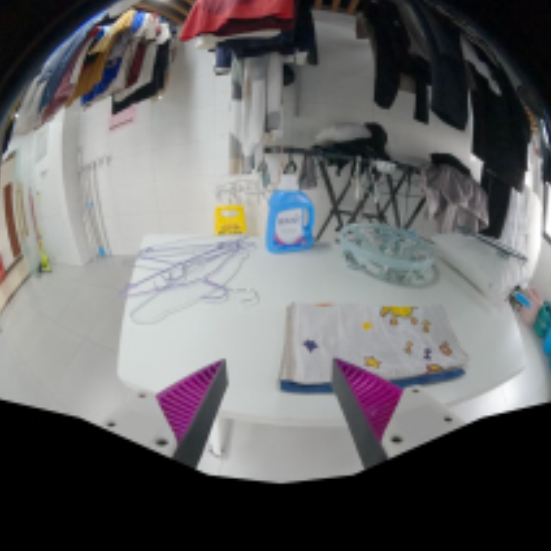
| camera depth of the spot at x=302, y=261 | 0.65 metres |
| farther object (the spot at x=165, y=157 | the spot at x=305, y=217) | the spot at x=165, y=157 |
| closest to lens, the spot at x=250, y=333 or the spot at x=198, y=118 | the spot at x=250, y=333 |
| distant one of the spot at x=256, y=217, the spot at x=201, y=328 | the spot at x=256, y=217 |
